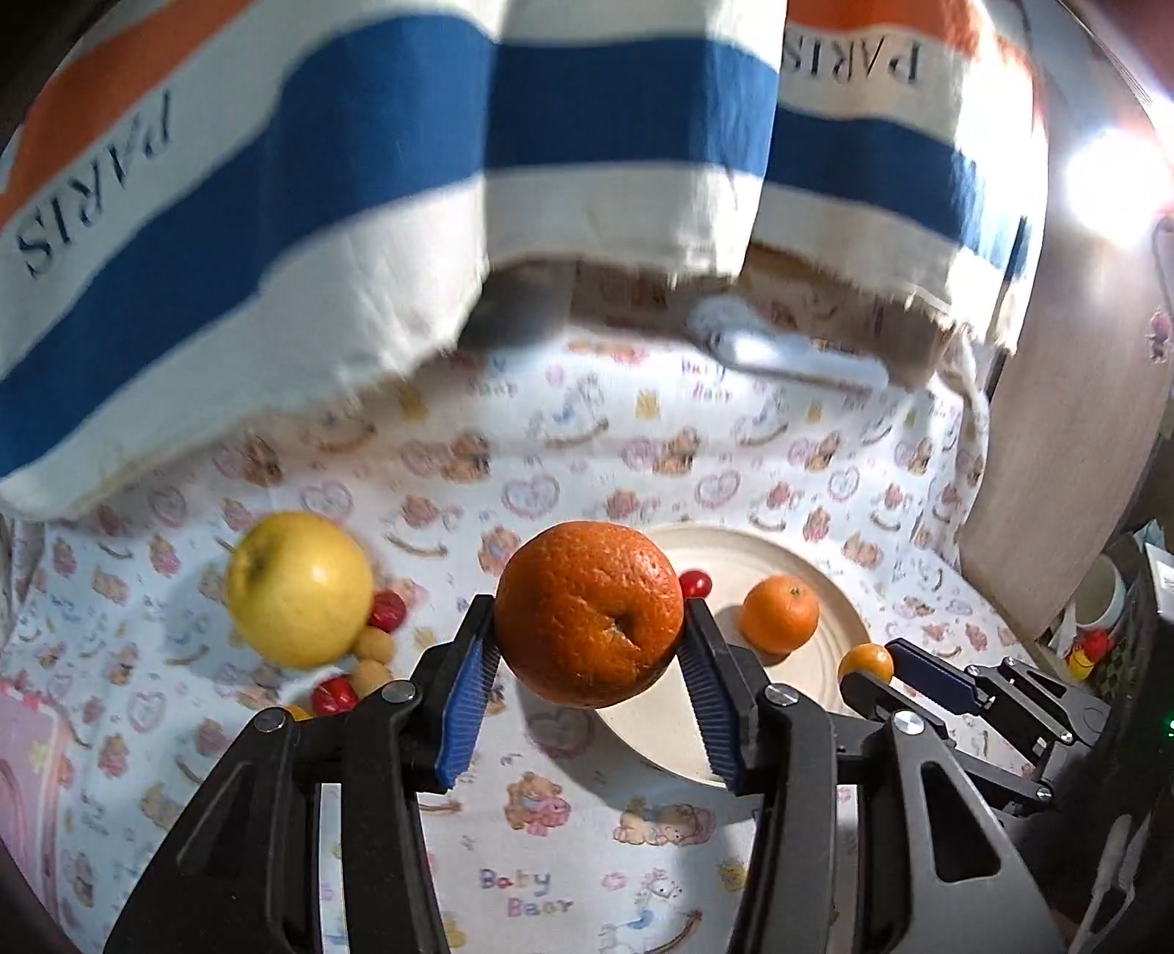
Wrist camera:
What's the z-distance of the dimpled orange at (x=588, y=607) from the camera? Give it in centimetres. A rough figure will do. Roughly 10 centimetres.
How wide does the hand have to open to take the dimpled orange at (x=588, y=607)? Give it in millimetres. Roughly 45 millimetres.
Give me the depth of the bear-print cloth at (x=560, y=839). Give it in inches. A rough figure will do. Roughly 6 inches.
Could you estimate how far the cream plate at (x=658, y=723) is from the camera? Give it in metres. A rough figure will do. Roughly 0.21 metres.
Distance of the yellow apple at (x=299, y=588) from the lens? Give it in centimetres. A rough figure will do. Roughly 17 centimetres.
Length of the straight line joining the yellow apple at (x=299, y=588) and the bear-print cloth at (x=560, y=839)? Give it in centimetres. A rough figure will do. Roughly 17 centimetres.
